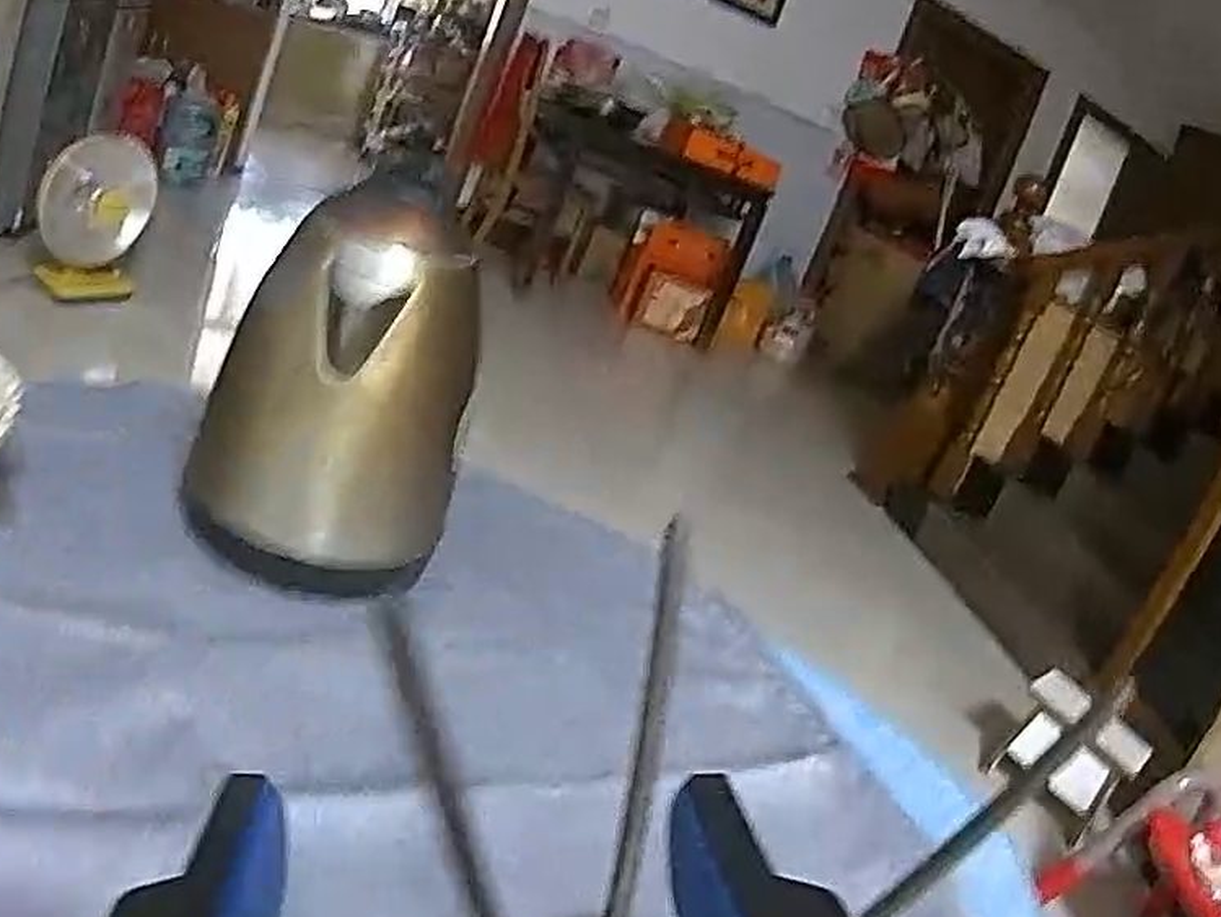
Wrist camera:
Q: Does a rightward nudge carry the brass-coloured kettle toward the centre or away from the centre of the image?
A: toward the centre
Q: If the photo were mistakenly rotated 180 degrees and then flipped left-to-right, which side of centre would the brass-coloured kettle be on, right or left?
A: left
